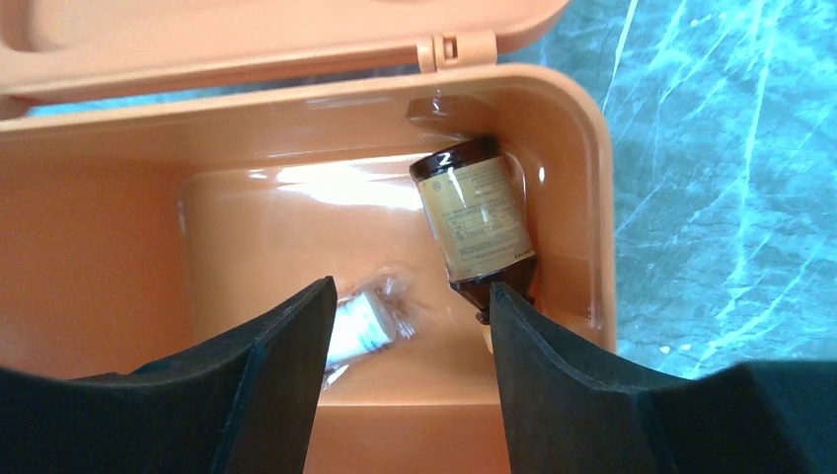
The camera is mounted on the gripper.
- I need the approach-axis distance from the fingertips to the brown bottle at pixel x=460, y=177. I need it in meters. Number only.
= 0.060
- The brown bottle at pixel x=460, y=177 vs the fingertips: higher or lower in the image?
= higher
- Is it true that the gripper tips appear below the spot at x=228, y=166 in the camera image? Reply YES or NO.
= YES
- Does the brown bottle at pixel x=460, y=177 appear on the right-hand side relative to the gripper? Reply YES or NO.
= YES
